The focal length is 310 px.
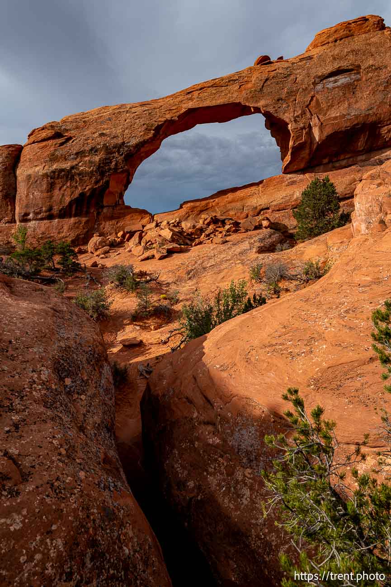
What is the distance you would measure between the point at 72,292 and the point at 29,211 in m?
11.6

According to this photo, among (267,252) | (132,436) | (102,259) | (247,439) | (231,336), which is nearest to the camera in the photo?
(247,439)

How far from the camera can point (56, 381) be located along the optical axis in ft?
9.91

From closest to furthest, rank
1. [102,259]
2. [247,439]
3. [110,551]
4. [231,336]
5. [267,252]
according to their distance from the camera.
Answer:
[110,551]
[247,439]
[231,336]
[267,252]
[102,259]

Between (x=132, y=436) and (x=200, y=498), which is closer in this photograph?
(x=200, y=498)

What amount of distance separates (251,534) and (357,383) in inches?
70.8

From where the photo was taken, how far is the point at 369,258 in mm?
4195

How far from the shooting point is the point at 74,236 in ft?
71.6

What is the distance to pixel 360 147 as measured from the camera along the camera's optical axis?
2086 centimetres

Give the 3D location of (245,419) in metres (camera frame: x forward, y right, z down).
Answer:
(3.46, 0.56, 1.43)

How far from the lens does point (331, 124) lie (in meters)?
20.2

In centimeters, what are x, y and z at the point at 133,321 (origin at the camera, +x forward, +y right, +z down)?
(1127, -230, 103)

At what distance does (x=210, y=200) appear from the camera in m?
22.8

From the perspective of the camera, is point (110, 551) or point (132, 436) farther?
point (132, 436)

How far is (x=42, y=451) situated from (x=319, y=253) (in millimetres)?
11396

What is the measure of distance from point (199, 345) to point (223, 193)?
20.2 m

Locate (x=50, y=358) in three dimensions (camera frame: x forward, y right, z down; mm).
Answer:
(3189, -1511, 682)

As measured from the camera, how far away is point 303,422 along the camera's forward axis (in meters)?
2.12

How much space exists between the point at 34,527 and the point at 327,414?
2572 millimetres

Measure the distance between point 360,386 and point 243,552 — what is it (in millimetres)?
1972

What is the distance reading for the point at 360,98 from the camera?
65.1 ft

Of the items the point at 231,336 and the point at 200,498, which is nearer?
the point at 200,498

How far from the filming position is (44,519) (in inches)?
72.2
